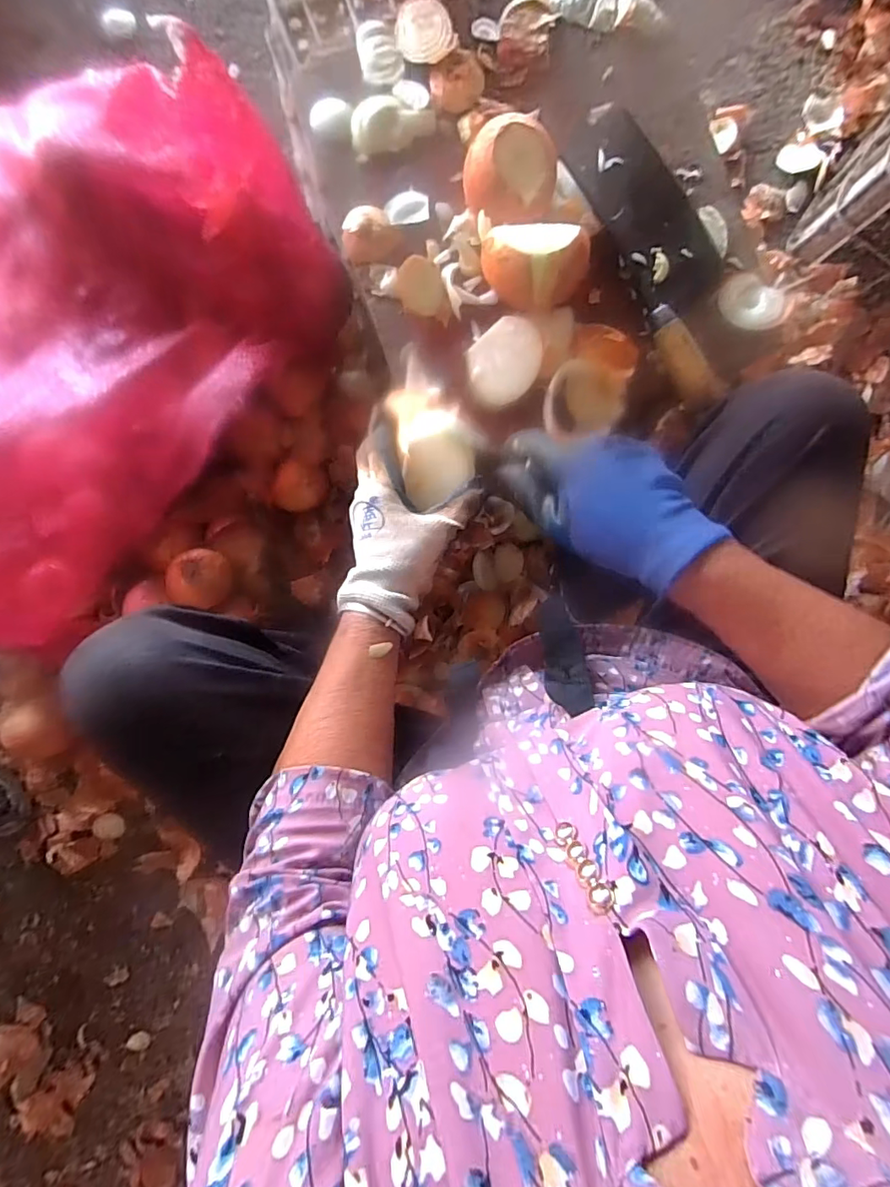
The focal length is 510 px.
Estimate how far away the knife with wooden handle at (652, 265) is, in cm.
43.4
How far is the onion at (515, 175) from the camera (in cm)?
41.4
